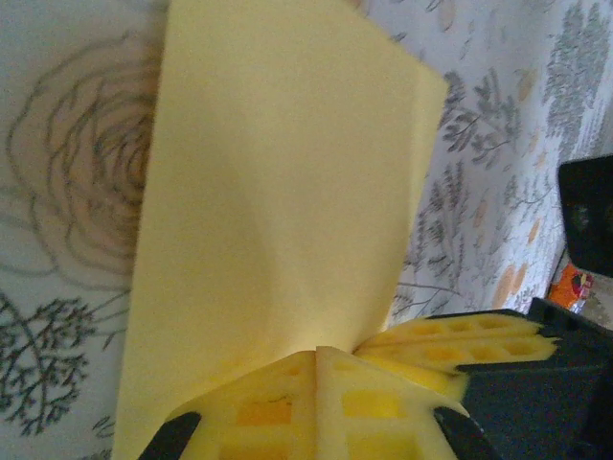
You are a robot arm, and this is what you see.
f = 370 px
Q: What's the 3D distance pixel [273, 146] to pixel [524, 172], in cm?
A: 19.3cm
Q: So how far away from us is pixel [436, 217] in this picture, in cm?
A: 14.6cm
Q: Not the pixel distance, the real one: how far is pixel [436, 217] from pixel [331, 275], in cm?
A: 6.3cm
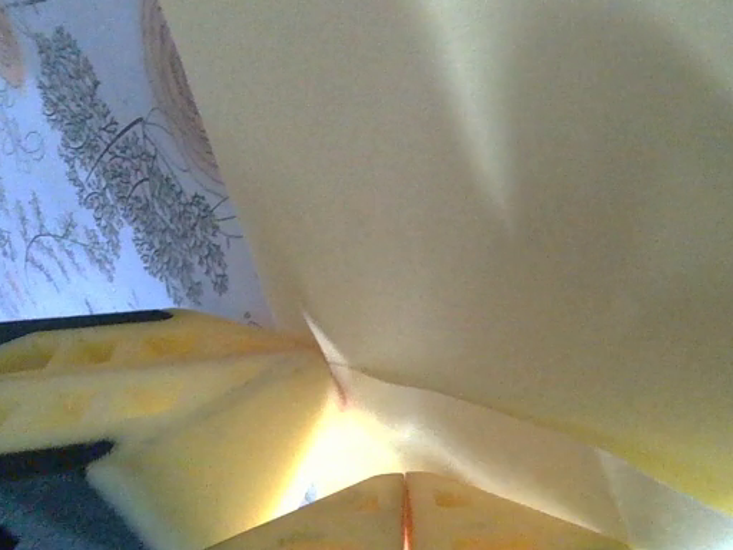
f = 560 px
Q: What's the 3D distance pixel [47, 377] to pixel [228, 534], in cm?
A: 3.9cm
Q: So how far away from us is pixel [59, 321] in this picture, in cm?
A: 11.4cm
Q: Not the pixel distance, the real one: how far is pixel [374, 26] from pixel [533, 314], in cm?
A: 3.9cm
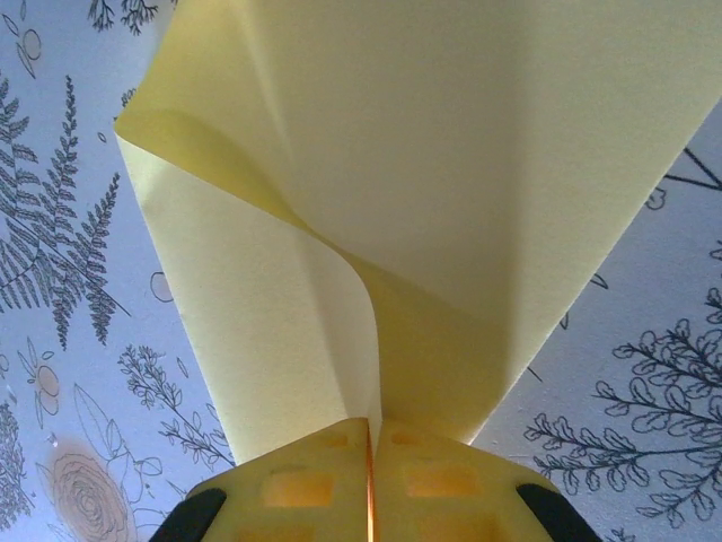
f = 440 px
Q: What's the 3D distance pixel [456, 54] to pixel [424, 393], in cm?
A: 6.1cm
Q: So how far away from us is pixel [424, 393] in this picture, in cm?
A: 8.6cm
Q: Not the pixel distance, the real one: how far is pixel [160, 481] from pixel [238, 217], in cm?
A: 8.6cm
